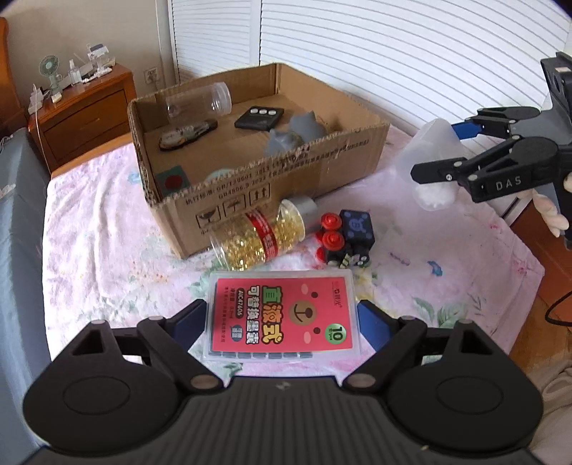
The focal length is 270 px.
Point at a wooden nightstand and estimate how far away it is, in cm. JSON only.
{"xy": [90, 115], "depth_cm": 74.1}
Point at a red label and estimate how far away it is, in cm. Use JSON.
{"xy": [263, 228], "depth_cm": 20.8}
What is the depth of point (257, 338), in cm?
12.7
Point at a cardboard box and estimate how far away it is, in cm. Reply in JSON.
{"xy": [348, 154], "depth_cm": 25.1}
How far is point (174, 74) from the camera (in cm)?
119.3
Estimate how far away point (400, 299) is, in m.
0.22
